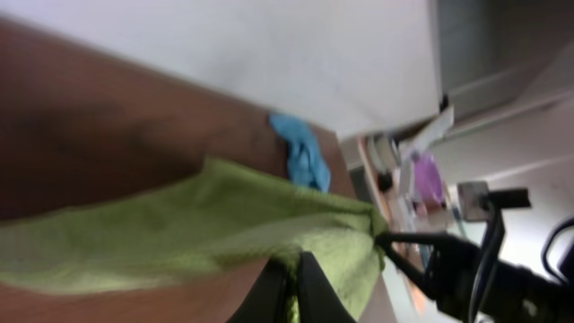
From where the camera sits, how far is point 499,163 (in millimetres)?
2730

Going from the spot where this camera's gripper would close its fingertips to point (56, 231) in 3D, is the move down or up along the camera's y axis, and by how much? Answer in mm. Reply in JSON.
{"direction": "down", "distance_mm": 22}

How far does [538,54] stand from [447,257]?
133.5 centimetres

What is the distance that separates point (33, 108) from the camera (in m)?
0.252

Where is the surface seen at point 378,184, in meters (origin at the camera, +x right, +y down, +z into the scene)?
(0.397, 0.100, 1.302)

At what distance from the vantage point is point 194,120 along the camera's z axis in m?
0.424

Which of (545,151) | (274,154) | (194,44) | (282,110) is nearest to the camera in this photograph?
(194,44)

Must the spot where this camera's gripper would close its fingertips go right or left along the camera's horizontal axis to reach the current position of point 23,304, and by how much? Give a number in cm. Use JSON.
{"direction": "left", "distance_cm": 18.9}

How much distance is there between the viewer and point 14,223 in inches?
8.51

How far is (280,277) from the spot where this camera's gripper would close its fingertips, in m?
0.022

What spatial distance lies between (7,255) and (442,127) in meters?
1.787

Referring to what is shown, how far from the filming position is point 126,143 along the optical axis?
12.53 inches

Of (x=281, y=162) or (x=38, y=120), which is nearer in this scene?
(x=38, y=120)

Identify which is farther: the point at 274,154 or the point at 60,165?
the point at 274,154

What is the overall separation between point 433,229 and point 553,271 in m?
1.551

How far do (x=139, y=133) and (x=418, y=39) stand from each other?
0.607 metres

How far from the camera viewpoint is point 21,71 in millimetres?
254

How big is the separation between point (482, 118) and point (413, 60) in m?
1.691

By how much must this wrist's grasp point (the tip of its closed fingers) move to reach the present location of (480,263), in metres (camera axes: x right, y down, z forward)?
(0.173, 0.057, 0.164)

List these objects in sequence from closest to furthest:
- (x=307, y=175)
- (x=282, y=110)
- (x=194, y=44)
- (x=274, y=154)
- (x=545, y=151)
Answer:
(x=194, y=44) → (x=274, y=154) → (x=307, y=175) → (x=282, y=110) → (x=545, y=151)

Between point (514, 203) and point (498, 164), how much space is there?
303.1 cm

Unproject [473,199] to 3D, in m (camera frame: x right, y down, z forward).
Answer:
(0.181, 0.037, 0.285)

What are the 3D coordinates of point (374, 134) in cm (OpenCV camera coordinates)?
(40.1, -13.1, 137.0)

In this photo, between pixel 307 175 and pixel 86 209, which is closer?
pixel 86 209

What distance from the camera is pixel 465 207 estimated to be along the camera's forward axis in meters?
0.287

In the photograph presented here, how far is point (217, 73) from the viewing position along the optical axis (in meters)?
0.486

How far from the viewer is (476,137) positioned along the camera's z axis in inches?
106.89
